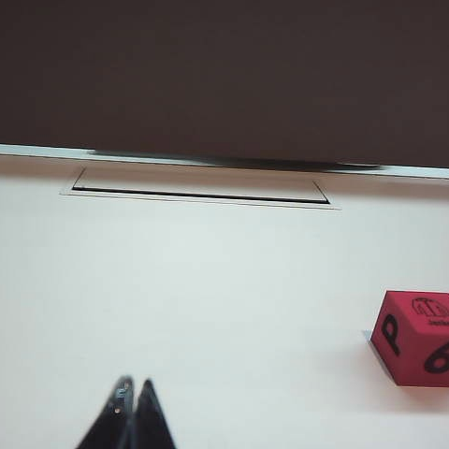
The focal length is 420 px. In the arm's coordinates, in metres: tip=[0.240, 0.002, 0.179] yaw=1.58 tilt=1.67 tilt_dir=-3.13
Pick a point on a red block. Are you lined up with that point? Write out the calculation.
Red block: at (420, 336)
Spot straight below the gripper: below the image
Gap right in the image ~ 0.180 m
Gap up in the image ~ 0.170 m
Image right, in the arm's axes = (cos(yaw), sin(yaw)) = (cos(1.58), sin(1.58)) = (-0.009, 1.000)
Image up, in the arm's axes = (-sin(yaw), cos(yaw)) = (-1.000, -0.009)
Move = gap right * image right + gap up * image up = 0.180 * (-0.009, 1.000) + 0.170 * (-1.000, -0.009) = (-0.172, 0.178) m
New position = tip + move = (0.240, 0.002) + (-0.172, 0.178) = (0.068, 0.180) m
Distance to move = sqrt((-0.172)**2 + 0.178**2) = 0.248 m
Lined up (within 0.02 m)? 0.248 >= 0.02, so no
